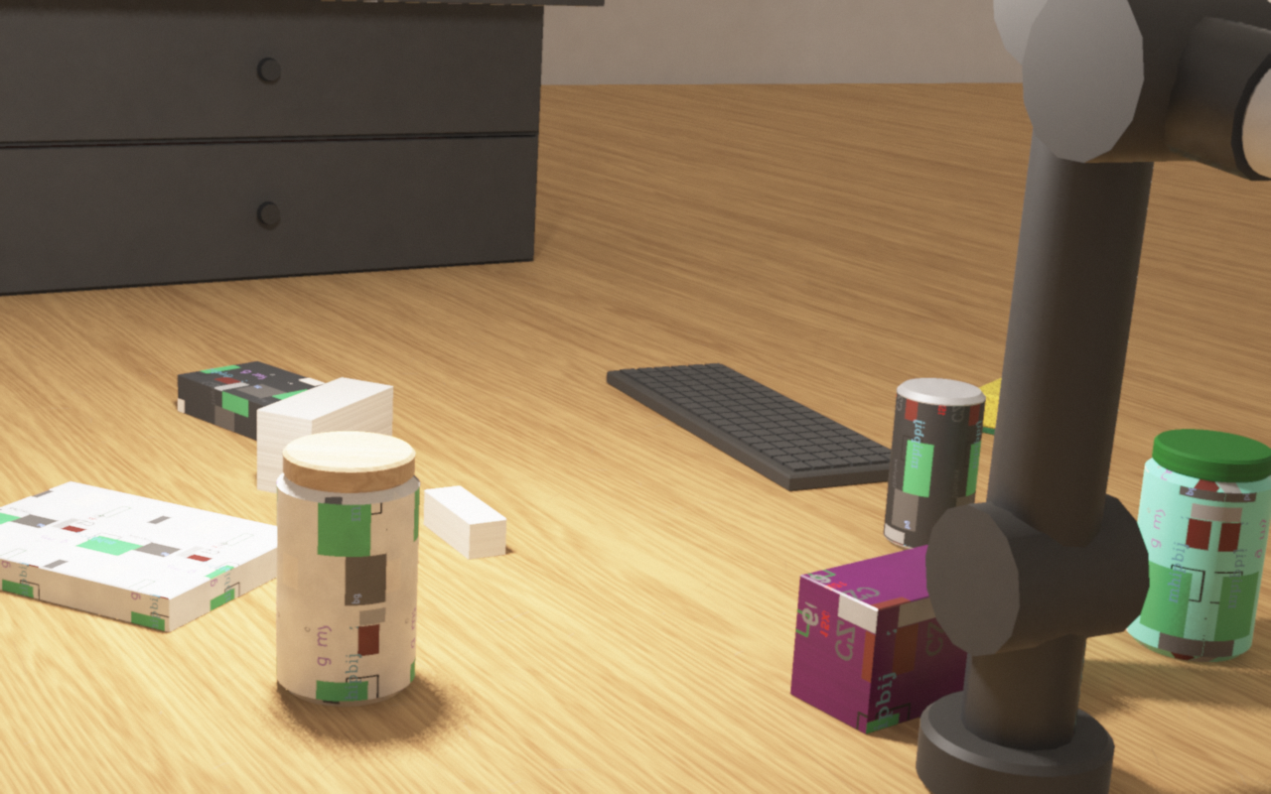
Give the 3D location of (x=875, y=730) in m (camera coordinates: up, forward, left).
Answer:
(-0.194, 1.049, -0.139)

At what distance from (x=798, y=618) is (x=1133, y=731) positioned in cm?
20.8

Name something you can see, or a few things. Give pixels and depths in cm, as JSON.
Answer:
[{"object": "block", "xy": [465, 522], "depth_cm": 128.8}, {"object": "jar", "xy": [347, 568], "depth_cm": 101.6}]

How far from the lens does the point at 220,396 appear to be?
156.5cm

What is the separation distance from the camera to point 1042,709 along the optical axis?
95.1 centimetres

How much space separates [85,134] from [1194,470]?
1.342 m

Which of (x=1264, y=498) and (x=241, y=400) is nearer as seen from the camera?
(x=1264, y=498)

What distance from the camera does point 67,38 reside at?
1978 millimetres

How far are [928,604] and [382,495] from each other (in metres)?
0.322

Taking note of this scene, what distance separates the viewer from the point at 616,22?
16.047 ft

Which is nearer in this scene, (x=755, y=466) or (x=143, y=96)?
(x=755, y=466)

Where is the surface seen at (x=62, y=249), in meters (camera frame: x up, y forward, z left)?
(0.166, 2.032, 0.644)

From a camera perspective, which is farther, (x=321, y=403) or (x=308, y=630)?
(x=321, y=403)

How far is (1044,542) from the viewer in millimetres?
923

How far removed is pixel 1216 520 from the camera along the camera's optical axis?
1.149 metres

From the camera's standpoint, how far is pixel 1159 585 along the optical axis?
117.6cm

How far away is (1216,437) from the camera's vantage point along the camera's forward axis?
119.6 centimetres

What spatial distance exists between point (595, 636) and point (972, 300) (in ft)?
4.127
